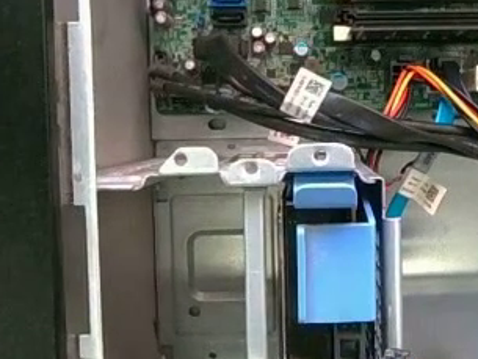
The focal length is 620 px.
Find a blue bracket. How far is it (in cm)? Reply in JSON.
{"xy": [337, 254], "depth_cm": 16.4}
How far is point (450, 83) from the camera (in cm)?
26.4
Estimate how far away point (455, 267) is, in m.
0.326
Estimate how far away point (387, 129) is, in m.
0.238
